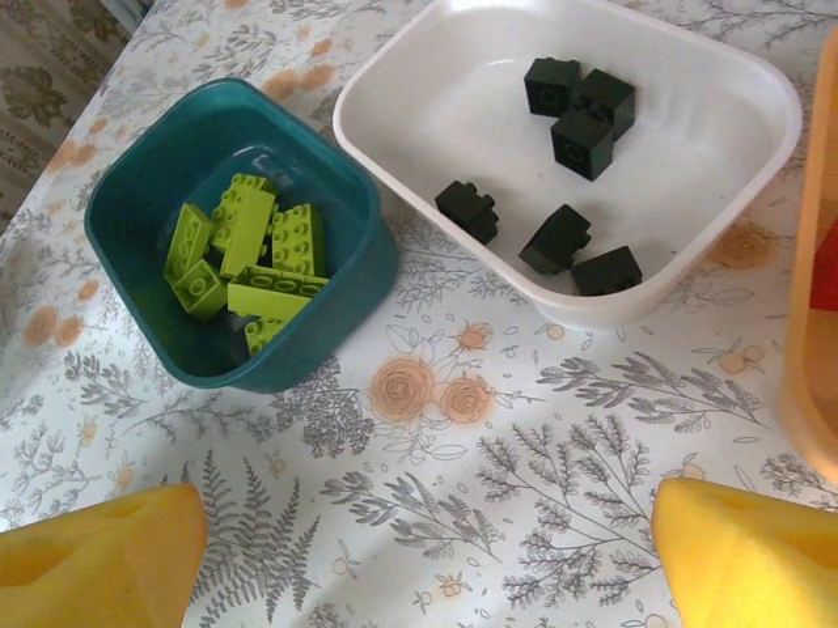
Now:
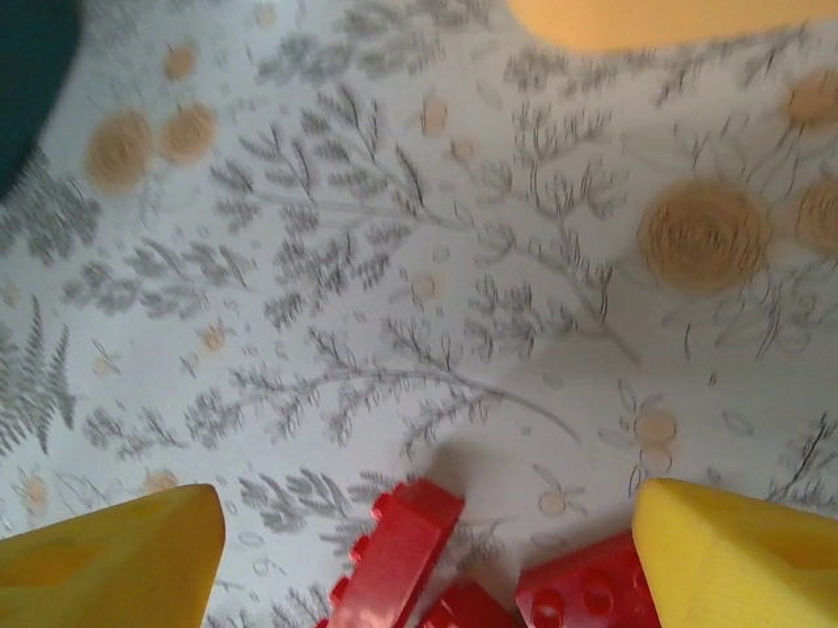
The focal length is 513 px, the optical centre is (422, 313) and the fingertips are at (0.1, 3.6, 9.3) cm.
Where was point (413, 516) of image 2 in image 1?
out of view
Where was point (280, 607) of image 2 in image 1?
out of view
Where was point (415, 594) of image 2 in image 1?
out of view
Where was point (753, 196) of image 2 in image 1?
out of view
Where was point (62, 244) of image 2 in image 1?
[333, 443]
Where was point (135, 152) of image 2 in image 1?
[417, 395]
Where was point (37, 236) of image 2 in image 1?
[313, 427]
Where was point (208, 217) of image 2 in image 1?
[469, 478]
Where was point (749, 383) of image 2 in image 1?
out of view
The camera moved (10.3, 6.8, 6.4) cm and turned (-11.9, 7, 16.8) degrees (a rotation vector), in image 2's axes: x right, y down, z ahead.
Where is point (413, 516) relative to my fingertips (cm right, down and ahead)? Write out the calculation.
Same point in image 1: out of view, so can't triangulate
Depth by eye ≈ 15.7 cm
Right of the camera = (x - centre x) * depth / focal length = (413 - 422) * 15.7 / 513 = -0.3 cm
Down from the camera = (y - centre y) * depth / focal length = (516 - 313) * 15.7 / 513 = 6.2 cm
Offset = (right, down, depth) - fingertips = (-0.3, 6.2, 15.7) - (0.1, 3.6, 9.3) = (-0.4, 2.6, 6.4) cm
Between the fingers? no
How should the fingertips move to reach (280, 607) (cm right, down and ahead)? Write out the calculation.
Same point in image 1: out of view, so can't triangulate
Depth by eye ≈ 19.7 cm
Right of the camera ≈ -5.5 cm
Down from the camera ≈ 11.5 cm
Offset = (right, down, depth) - fingertips = (-5.5, 11.5, 19.7) - (0.1, 3.6, 9.3) = (-5.6, 7.9, 10.4) cm
Between the fingers? no
